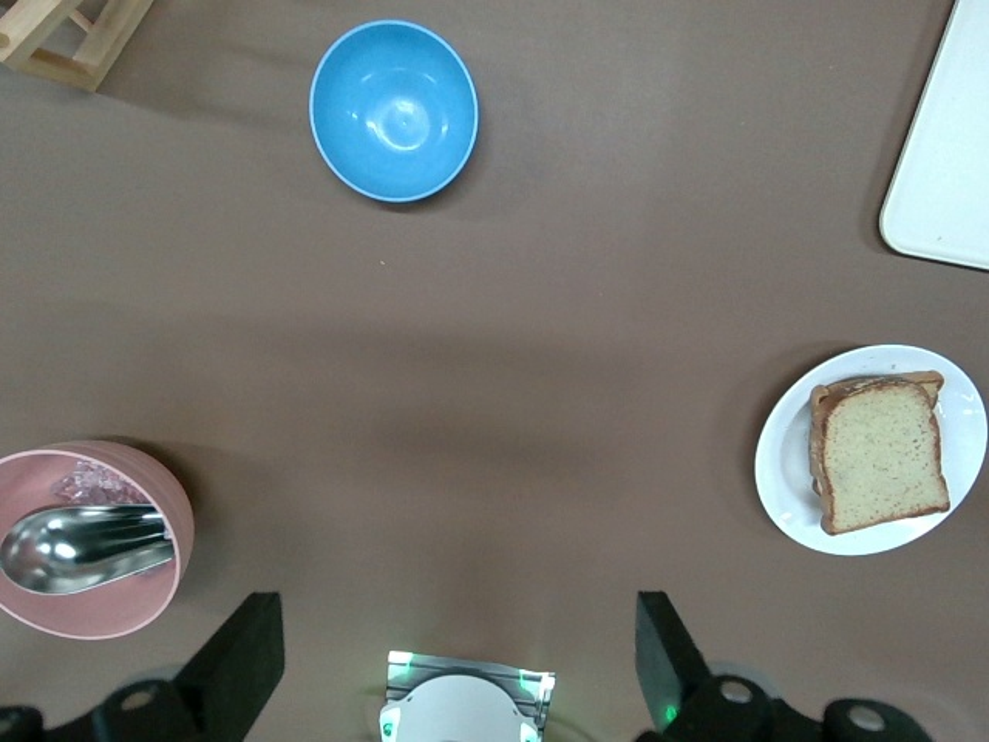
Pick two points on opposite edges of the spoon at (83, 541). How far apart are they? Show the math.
True size ≈ 8.1 cm
Edges: (78, 506), (91, 587)
Size in the image = √((91 − 78)² + (587 − 506)²) = 82 px
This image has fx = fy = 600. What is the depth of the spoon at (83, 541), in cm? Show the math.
Depth = focal length × true size ÷ size in the image = 600 × 8.1 ÷ 82 = 59.3 cm
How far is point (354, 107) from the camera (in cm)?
50.2
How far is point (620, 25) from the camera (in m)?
0.506
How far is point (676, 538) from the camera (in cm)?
64.4
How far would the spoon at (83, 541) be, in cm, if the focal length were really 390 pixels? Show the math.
Depth = focal length × true size ÷ size in the image = 390 × 8.1 ÷ 82 = 38.5 cm
